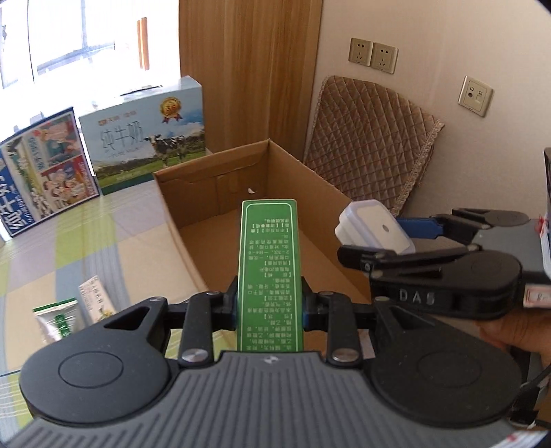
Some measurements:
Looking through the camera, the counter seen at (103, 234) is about 17 inches away.
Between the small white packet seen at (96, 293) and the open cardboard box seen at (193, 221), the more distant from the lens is the open cardboard box.
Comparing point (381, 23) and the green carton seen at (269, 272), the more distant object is point (381, 23).
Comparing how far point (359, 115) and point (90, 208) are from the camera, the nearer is point (90, 208).
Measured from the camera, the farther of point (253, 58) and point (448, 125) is point (253, 58).
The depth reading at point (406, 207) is 30 inches.
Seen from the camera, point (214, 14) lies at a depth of 20 inches.
